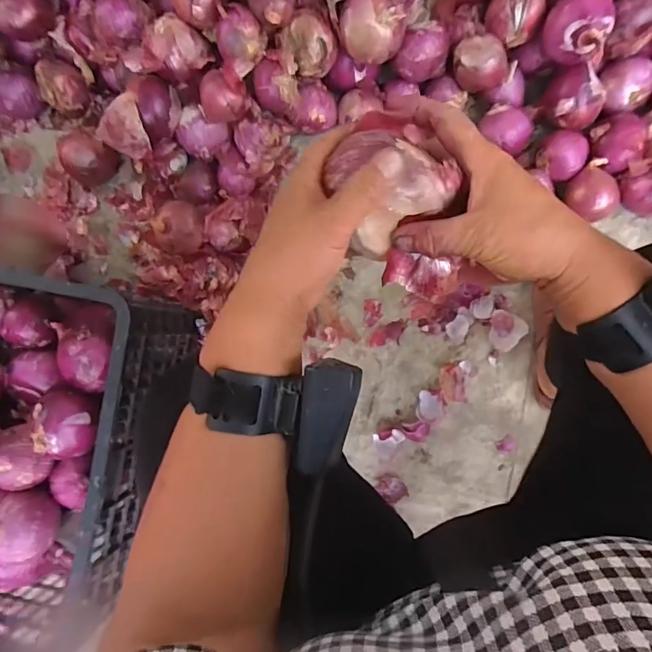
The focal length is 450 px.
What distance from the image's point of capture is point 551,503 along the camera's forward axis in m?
0.456

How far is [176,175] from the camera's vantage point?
80.0cm

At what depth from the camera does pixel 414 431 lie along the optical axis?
2.510 ft

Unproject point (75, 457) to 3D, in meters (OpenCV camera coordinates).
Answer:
(-0.314, 0.165, 0.574)

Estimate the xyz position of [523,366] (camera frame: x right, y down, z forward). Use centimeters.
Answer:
(33.6, 6.9, 75.7)

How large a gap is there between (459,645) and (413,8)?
822 mm

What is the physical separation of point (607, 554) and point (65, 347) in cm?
58.7

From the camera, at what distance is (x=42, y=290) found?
1.878 ft

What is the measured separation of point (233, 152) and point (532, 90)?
52.1cm

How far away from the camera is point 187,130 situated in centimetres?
73.3

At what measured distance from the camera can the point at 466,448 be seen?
2.515ft

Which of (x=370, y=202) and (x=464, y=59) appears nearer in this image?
(x=370, y=202)

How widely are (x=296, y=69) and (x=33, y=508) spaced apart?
68.1 centimetres

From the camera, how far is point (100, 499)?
0.554 metres

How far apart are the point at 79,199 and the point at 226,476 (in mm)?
782

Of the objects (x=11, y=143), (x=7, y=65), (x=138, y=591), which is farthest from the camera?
(x=11, y=143)

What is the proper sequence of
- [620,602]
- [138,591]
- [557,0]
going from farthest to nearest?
[557,0]
[138,591]
[620,602]

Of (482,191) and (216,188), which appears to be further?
(216,188)

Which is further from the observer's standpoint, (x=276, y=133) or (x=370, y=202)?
(x=276, y=133)

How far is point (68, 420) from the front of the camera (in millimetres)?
551

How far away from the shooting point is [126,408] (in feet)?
1.971

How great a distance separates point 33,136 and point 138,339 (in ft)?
1.762

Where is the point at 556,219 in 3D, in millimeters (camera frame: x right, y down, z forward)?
(133, -61, 256)
